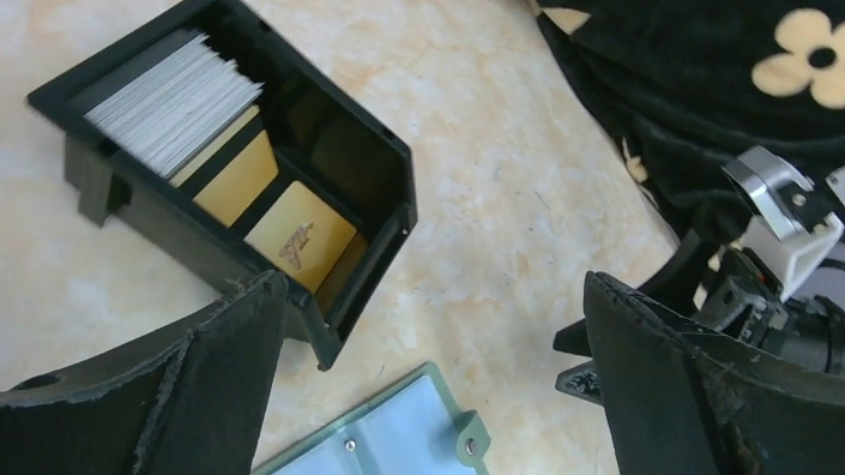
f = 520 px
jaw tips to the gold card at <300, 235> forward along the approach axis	12.1 cm
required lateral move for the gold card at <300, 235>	Left
